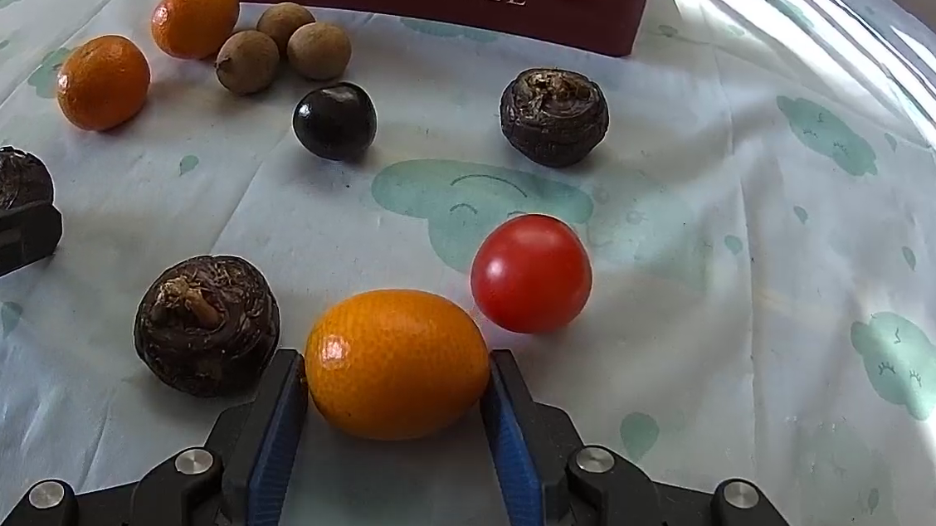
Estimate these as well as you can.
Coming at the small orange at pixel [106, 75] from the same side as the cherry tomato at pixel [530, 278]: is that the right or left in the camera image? right
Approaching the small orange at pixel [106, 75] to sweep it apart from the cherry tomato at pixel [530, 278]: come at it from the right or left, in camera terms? right
